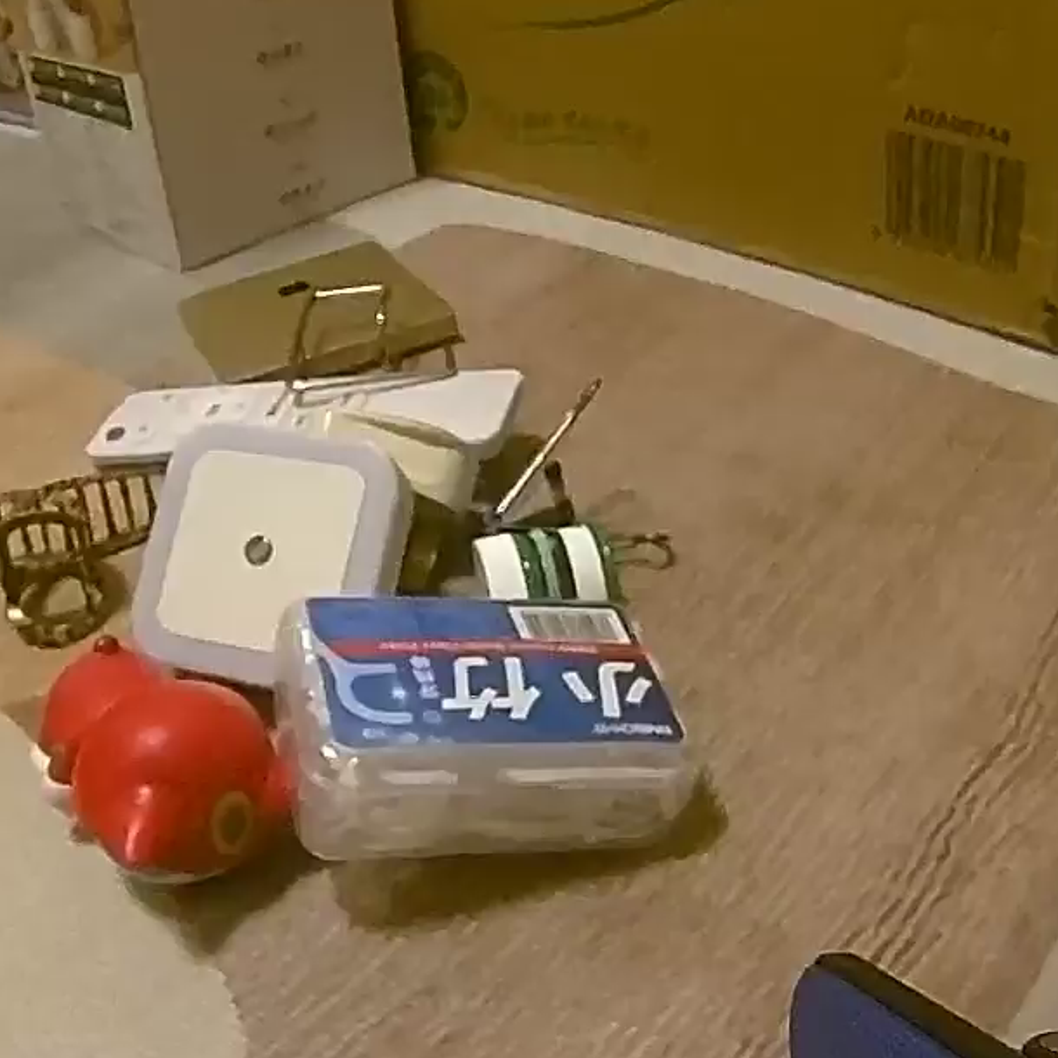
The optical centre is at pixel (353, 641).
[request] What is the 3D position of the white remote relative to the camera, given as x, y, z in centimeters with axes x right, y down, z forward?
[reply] (3.1, -7.5, 38.5)
